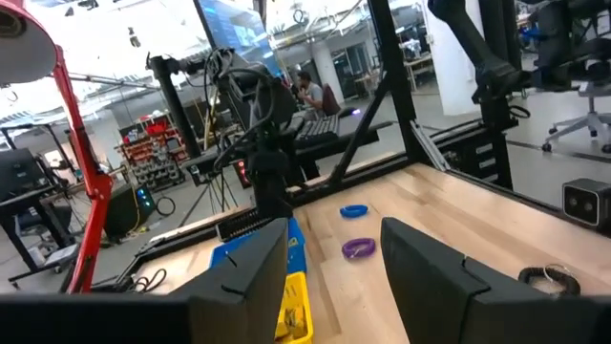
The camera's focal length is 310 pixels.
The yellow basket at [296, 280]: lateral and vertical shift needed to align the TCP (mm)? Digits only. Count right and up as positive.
(-26, -195)
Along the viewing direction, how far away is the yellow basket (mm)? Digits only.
378
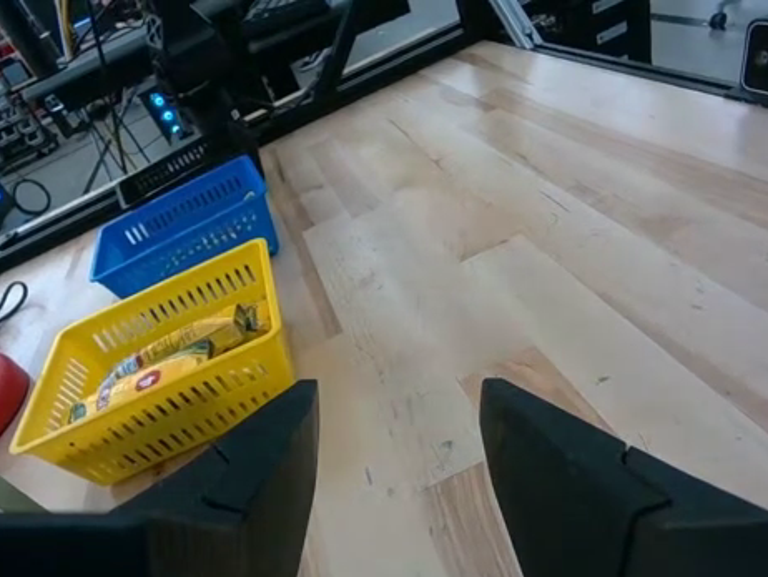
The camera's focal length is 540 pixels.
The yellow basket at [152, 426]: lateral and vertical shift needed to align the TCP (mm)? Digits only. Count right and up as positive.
(-119, -104)
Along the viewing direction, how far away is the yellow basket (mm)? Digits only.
287
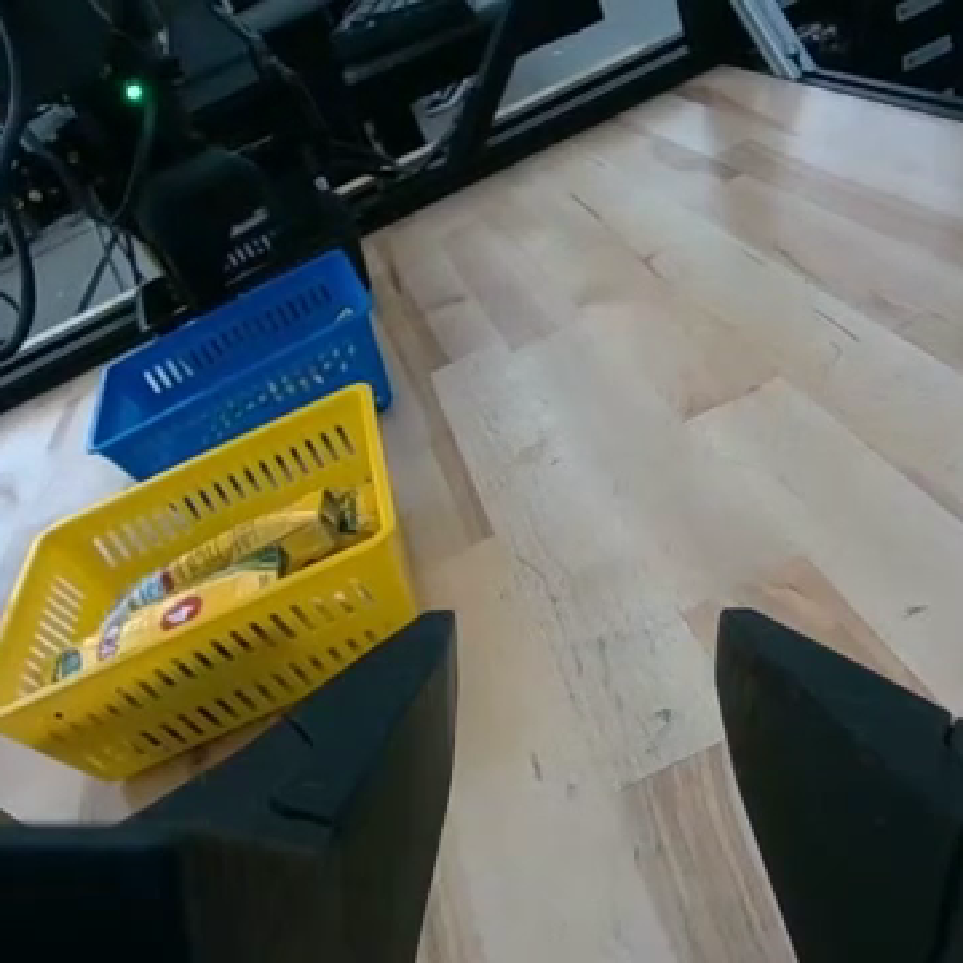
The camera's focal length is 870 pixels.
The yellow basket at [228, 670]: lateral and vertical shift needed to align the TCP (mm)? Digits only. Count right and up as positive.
(-105, -98)
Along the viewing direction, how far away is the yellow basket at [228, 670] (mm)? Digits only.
286
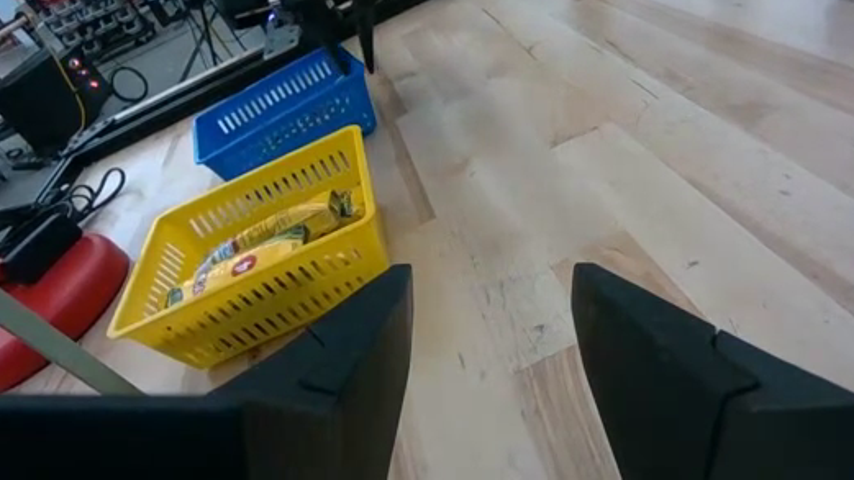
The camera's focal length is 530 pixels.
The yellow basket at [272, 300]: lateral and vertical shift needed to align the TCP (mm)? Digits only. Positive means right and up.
(-105, -98)
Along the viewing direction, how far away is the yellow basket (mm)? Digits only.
286
